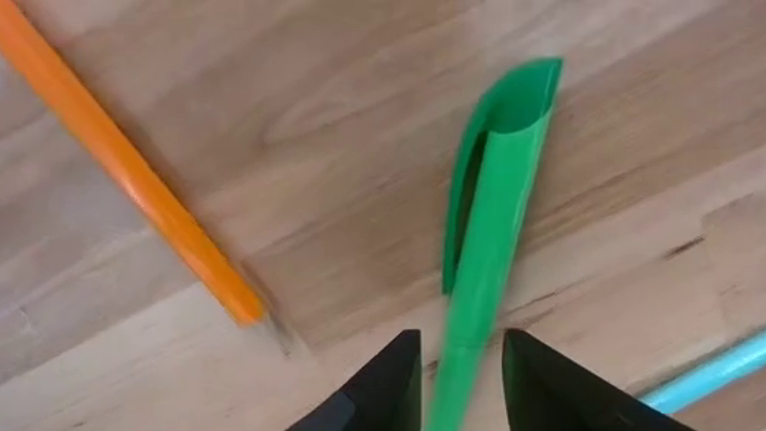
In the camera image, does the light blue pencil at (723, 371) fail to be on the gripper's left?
yes

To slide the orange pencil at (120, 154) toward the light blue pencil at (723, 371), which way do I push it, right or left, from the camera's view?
right

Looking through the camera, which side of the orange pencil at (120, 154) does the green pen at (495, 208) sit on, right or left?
right

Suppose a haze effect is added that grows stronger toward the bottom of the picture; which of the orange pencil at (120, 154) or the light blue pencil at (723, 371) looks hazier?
the light blue pencil

